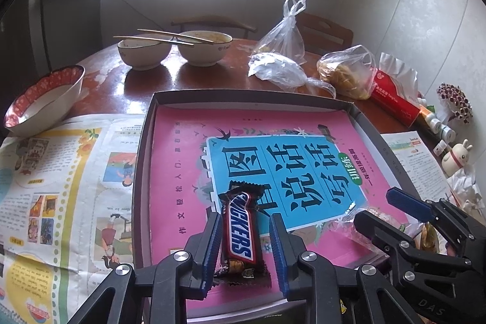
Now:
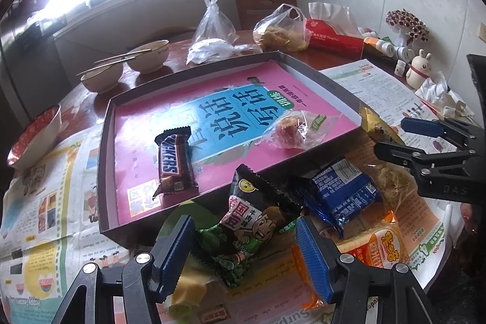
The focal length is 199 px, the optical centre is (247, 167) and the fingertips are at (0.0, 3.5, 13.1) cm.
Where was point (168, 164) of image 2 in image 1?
[239, 242]
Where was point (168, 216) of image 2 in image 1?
out of view
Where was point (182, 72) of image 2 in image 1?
[250, 92]
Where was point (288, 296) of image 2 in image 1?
out of view
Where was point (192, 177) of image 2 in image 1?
[265, 265]
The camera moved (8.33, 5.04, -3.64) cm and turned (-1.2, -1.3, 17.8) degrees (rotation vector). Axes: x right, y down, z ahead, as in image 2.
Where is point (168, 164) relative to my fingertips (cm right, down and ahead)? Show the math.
In image 1: (239, 242)
Lens distortion: small
Without the rotation = (239, 242) rotated by (1.2, 1.3, -17.8) degrees = (266, 236)
Shift in x = 266 - 168 = 98 px
Pixels from centre = 266 - 247 = 19 px
Depth = (focal length * move right - pixels from centre * move ahead) / shift = (199 * 8.33 - 19 * (-3.64)) / 98 = (1657.67 - (-69.16)) / 98 = 1726.83 / 98 = 17.6 cm
Right of the camera: about -7.5 cm
Down from the camera: about -0.3 cm
From the fingertips = (right, down, depth) - fingertips = (-7.5, -0.3, 17.6) - (0.0, 3.5, 13.1) = (-7.5, -3.8, 4.5) cm
Between the fingers? no
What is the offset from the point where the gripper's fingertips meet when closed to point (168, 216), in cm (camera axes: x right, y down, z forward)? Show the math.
In image 1: out of view, so can't triangulate
Depth by eye: about 12.6 cm
Right of the camera: about -5.4 cm
Down from the camera: about 3.3 cm
From the fingertips = (right, down, depth) - fingertips = (-5.4, 3.3, 12.6) - (0.0, 3.5, 13.1) = (-5.4, -0.2, -0.5) cm
Between the fingers? no
